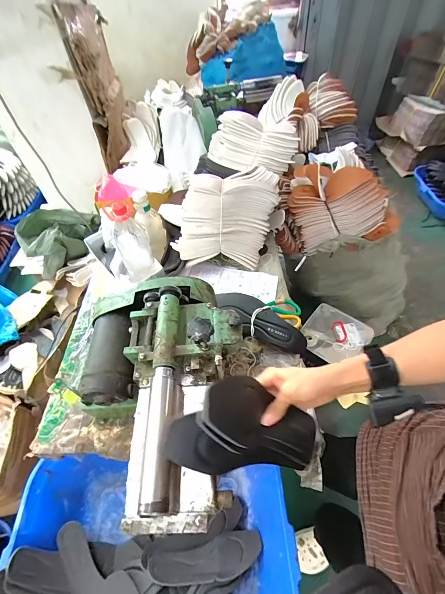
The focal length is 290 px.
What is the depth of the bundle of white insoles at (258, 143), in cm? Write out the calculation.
Edges: (212, 136), (297, 152)
True size ≈ 27.7 cm
Size in the image = √((297 - 212)² + (152 - 136)²) = 86 px
Depth = focal length × true size / size in the image = 290 × 27.7 / 86 = 93.4 cm
